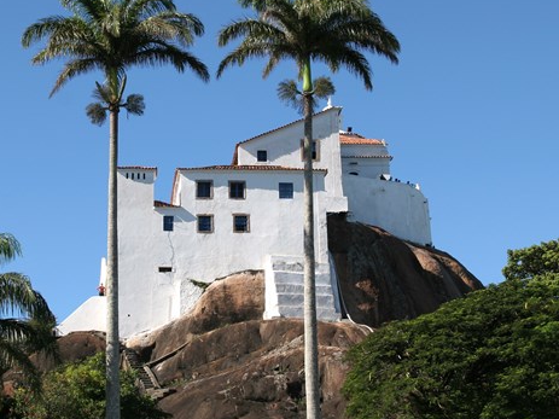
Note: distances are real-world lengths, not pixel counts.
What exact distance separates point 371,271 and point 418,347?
2764cm

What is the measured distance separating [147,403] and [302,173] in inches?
951

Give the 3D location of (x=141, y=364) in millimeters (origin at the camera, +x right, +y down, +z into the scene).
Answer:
(-6878, 7721, 55112)

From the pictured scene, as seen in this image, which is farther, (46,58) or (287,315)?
(287,315)

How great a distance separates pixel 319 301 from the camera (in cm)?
5943

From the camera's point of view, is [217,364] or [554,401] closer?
[554,401]

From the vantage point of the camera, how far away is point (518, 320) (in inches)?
1401

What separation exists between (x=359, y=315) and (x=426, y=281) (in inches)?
247

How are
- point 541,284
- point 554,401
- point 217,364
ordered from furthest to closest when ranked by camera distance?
point 217,364 > point 541,284 > point 554,401

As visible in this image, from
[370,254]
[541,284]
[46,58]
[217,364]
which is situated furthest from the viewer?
[370,254]

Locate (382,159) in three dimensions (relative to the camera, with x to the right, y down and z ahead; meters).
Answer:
(6.85, -3.32, 74.20)

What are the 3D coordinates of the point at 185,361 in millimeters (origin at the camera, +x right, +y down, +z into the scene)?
(-4556, 7354, 53425)

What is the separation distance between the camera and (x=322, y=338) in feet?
173

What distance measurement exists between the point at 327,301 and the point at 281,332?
588 cm

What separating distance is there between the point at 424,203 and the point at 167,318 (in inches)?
863

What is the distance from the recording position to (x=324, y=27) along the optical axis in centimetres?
2778

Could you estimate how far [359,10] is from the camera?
1084 inches

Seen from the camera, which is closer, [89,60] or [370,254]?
[89,60]

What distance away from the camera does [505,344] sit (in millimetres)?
35210

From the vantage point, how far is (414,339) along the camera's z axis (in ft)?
119

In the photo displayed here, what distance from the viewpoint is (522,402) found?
34.0m

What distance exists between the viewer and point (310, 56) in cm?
2830

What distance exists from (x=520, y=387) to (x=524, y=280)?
9.36 metres
